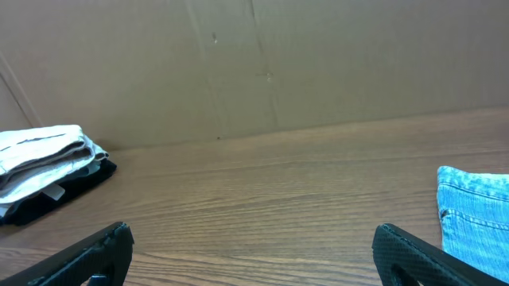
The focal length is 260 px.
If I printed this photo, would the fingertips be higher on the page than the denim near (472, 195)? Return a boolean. False.
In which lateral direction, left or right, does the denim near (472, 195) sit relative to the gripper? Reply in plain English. In this image, the denim near (472, 195) sits on the gripper's right.
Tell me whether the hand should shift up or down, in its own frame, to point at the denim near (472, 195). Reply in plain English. In the gripper's frame, pointing straight at the denim near (472, 195) requires the gripper to move down.
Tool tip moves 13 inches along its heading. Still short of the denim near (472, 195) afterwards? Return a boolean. false
